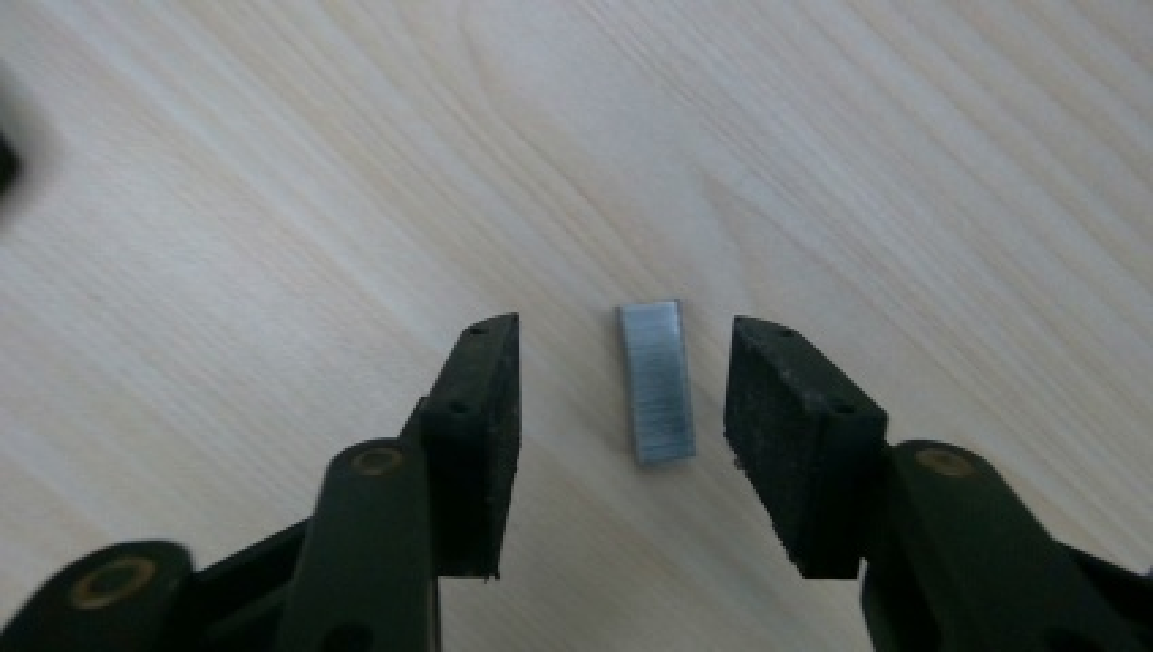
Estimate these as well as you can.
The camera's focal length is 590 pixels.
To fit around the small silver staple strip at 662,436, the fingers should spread 12 millimetres.
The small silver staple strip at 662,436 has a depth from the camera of 127 millimetres.
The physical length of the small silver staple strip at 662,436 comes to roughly 34 millimetres.
